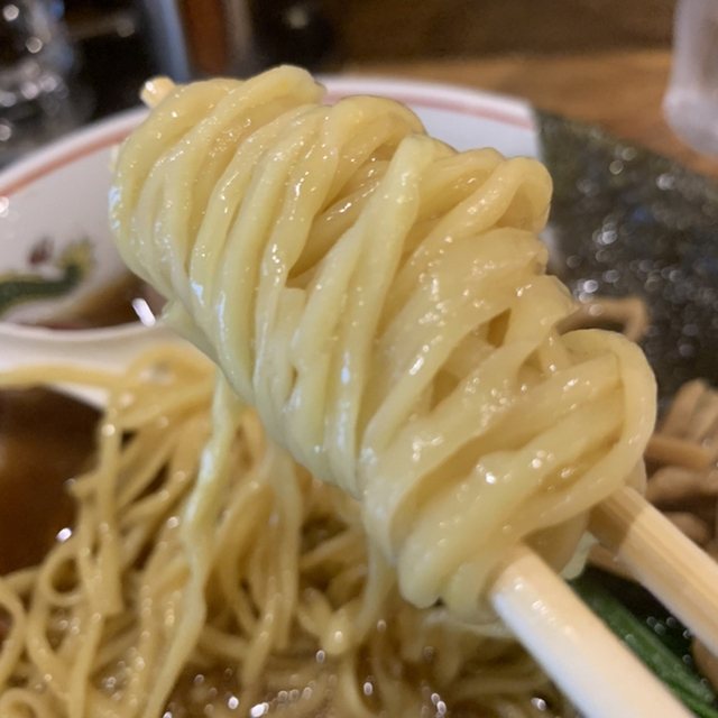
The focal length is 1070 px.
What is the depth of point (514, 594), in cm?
14.2
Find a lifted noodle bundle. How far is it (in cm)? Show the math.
Position in the image: (385, 319)
Endpoints: (165, 99), (582, 530)
Size in the image = √((582 − 165)² + (530 − 99)²) = 600 px
Actual size ≈ 8.5 cm
Distance = focal length × actual size / size in the image = 1070 × 8.5 / 600 = 15.2 cm
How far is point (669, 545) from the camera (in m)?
0.148
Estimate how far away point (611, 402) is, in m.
0.151
